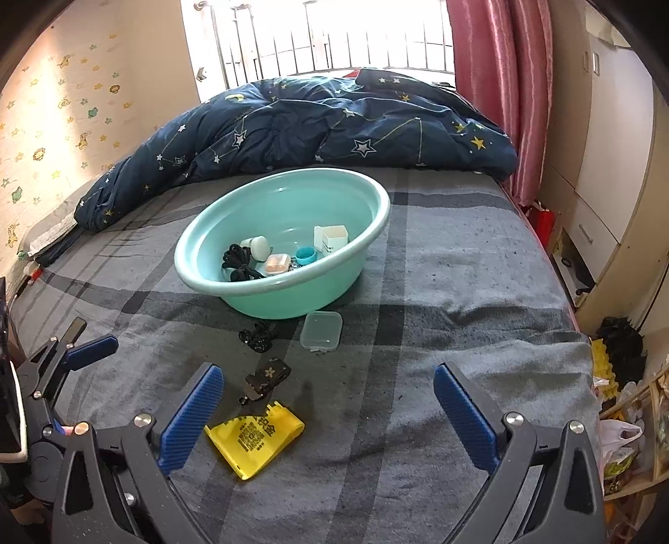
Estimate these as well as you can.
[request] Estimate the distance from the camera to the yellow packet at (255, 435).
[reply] About 7.7 in.
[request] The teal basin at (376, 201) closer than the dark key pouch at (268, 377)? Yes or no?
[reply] no
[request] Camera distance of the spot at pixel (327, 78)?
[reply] The depth is 24.2 in.
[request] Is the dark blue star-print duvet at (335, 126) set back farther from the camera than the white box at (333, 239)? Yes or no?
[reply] yes
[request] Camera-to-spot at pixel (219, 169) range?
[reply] The depth is 25.7 in.
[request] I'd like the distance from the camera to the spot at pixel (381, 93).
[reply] It's about 21.6 in away.
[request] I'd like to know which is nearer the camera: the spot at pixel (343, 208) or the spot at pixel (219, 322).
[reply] The spot at pixel (219, 322) is closer to the camera.
